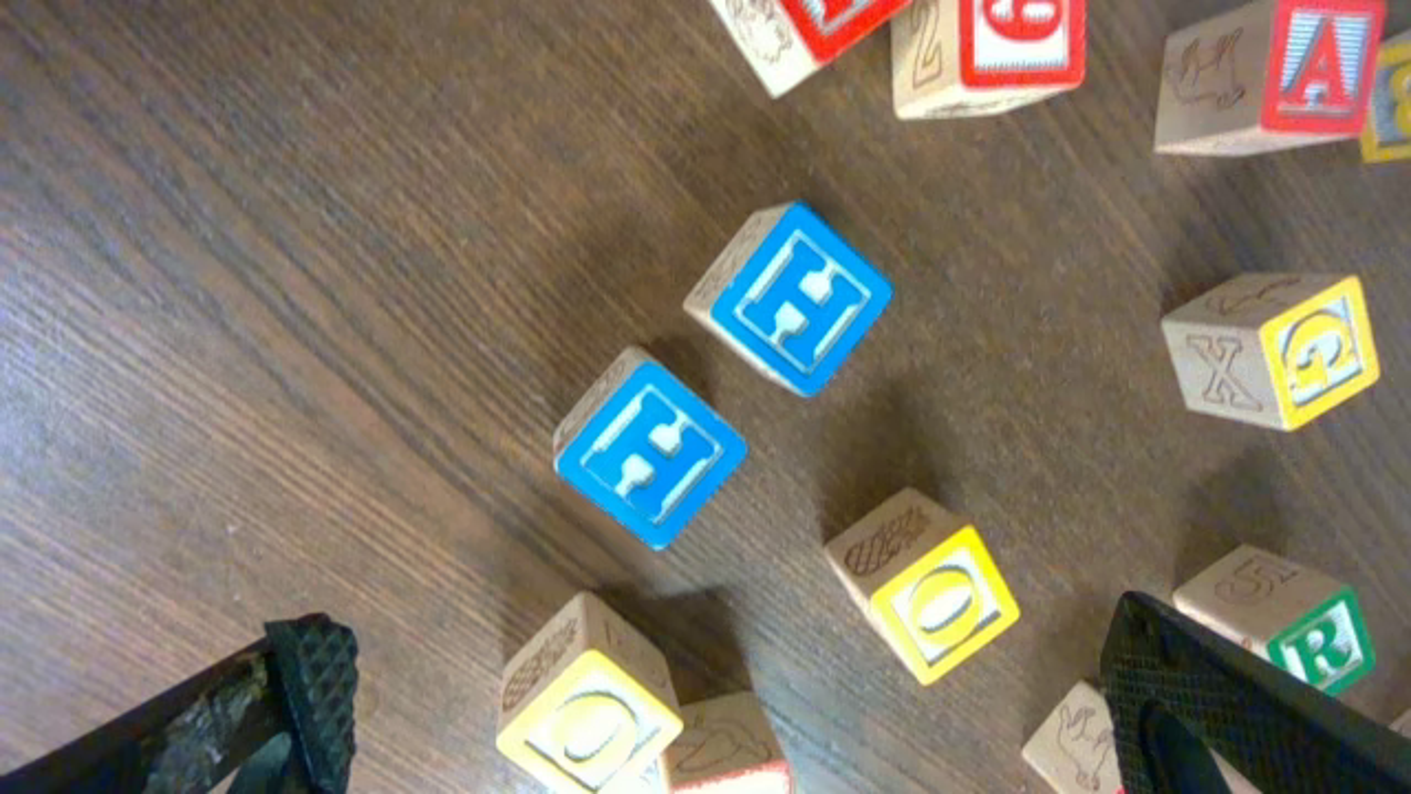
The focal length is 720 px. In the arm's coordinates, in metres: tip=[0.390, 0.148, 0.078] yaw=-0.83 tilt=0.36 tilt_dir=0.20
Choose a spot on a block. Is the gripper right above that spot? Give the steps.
Block: pixel (790, 296)
Spot straight below the gripper: (649, 517)
Gap right in the image ≈ 0.028 m
Gap up in the image ≈ 0.046 m
Image right, in the arm's axes = (cos(yaw), sin(yaw)) = (cos(-0.83), sin(-0.83)) = (0.675, -0.738)
Image up, in the arm's axes = (-sin(yaw), cos(yaw)) = (0.738, 0.675)
Move = gap right × image right + gap up × image up = 0.028 × (0.675, -0.738) + 0.046 × (0.738, 0.675) = (0.053, 0.010) m
Target = tip + move = (0.390, 0.148) + (0.053, 0.010) = (0.443, 0.158) m
Length of the move = √(0.053² + 0.010²) = 0.054 m
Lined up (within 0.02 m)? 0.054 ≥ 0.02, so no
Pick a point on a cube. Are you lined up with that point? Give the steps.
Cube: pixel (1271, 345)
Spot straight below the gripper: (649, 517)
Gap right in the image ≈ 0.154 m
Gap up in the image ≈ 0.037 m
Image right, in the arm's axes = (cos(yaw), sin(yaw)) = (cos(-0.83), sin(-0.83)) = (0.675, -0.738)
Image up, in the arm's axes = (-sin(yaw), cos(yaw)) = (0.738, 0.675)
Move = gap right × image right + gap up × image up = 0.154 × (0.675, -0.738) + 0.037 × (0.738, 0.675) = (0.131, -0.089) m
Target = tip + move = (0.390, 0.148) + (0.131, -0.089) = (0.521, 0.059) m
Length of the move = √(0.131² + (-0.089)²) = 0.158 m
Lined up (within 0.02 m)? 0.158 ≥ 0.02, so no
